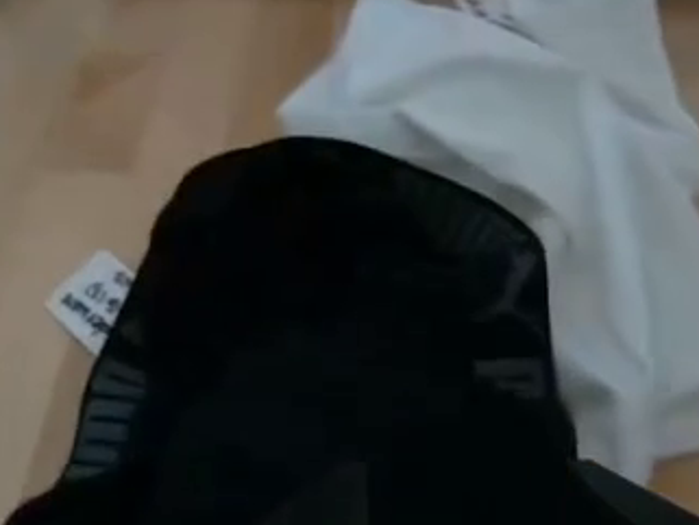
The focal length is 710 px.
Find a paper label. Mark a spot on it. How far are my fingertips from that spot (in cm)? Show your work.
Where the fingertips would meet: pixel (471, 491), depth ≈ 10.9 cm
Paper label: pixel (83, 303), depth ≈ 30.7 cm
Ahead = object depth − fingertip depth = 30.7 − 10.9 = 19.8 cm
Right of the fingertips ≈ -14.9 cm
Down from the fingertips ≈ -4.8 cm
Straight-line distance = √(ahead² + right² + down²) = √(19.8² + (-14.9)² + (-4.8)²) = 25.2 cm
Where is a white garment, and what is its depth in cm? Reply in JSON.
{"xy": [545, 116], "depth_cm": 29.0}
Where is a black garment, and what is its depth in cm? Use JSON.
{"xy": [336, 303], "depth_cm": 25.7}
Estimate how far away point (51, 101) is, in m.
0.376
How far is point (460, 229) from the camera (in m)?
0.264
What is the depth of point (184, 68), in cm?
38.9
